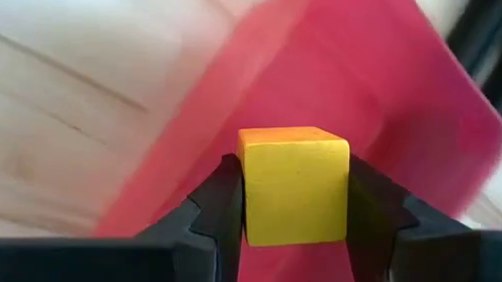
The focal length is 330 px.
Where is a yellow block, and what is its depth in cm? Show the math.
Location: (294, 159)
Edges: (245, 188), (347, 183)
Apparent size = √((347 − 245)² + (188 − 183)²) = 102 px
True size ≈ 2.7 cm
Depth = focal length × true size ÷ apparent size = 330 × 2.7 ÷ 102 = 8.7 cm
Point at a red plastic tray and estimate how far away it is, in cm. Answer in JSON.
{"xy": [334, 62], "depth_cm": 18.0}
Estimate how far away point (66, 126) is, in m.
0.14
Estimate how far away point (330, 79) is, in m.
0.18
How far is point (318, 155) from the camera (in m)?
0.09
